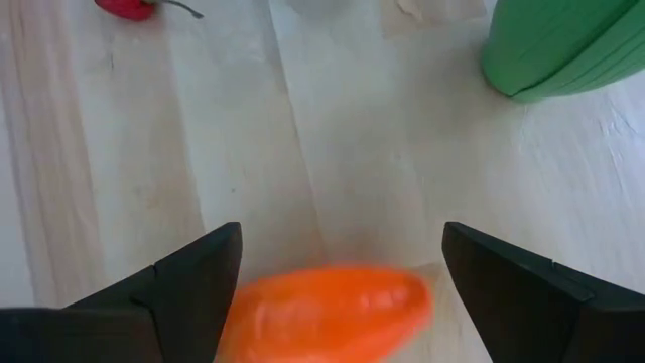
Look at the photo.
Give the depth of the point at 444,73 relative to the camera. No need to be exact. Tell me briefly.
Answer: The camera is 0.13 m from the point at 444,73.
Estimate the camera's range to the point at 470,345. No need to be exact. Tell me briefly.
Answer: Roughly 0.12 m from the viewpoint.
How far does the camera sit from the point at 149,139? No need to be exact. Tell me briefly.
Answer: 0.14 m or so.
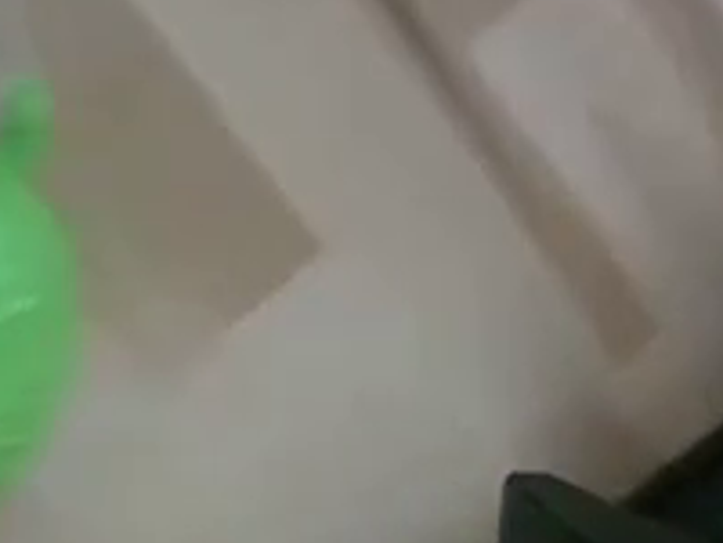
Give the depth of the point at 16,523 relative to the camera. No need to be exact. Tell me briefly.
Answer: The camera is 0.22 m from the point at 16,523.
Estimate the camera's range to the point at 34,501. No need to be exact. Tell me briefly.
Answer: Roughly 0.22 m from the viewpoint.
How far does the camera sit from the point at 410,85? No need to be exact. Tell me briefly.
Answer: 0.22 m or so.
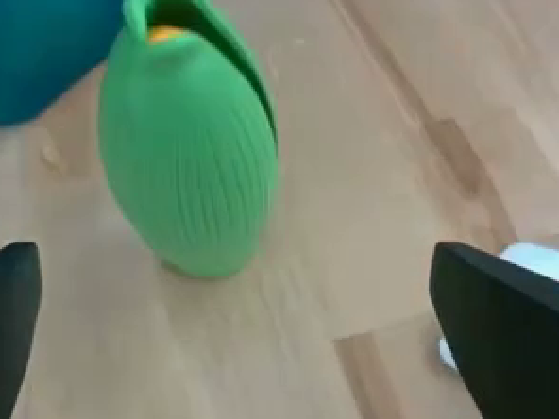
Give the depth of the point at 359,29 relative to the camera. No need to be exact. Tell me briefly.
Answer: The camera is 0.25 m from the point at 359,29.
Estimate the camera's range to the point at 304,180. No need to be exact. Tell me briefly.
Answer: Roughly 0.21 m from the viewpoint.
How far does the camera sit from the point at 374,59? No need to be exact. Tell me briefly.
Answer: 0.24 m or so.
